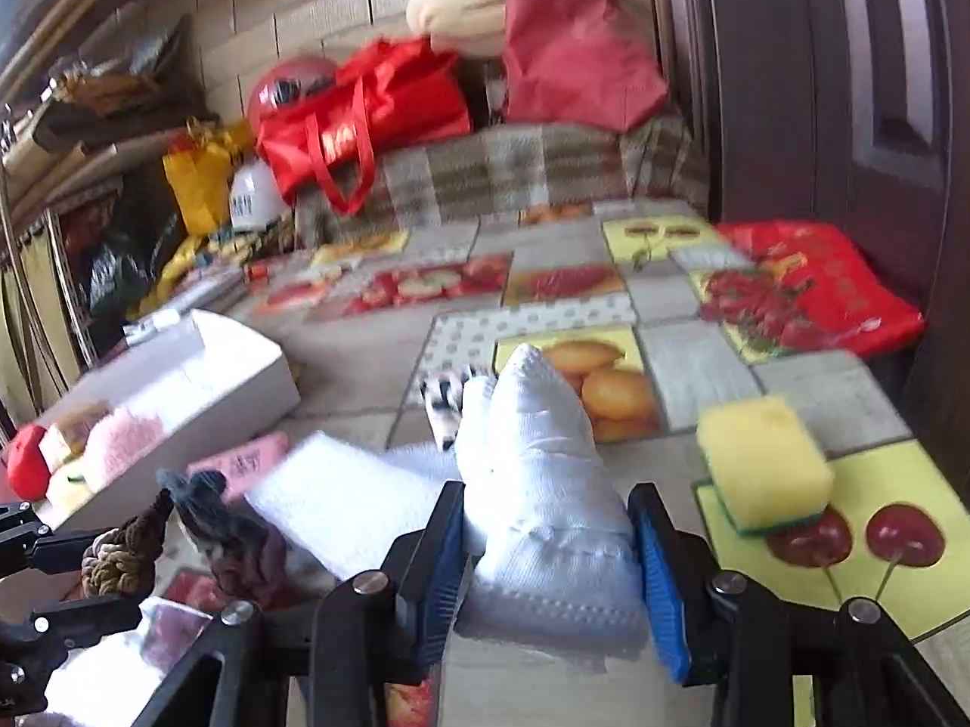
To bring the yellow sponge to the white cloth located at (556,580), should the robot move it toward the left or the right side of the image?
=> Left.
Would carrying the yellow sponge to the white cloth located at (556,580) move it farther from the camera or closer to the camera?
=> Closer.
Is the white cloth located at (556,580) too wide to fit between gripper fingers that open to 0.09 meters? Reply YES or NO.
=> NO.
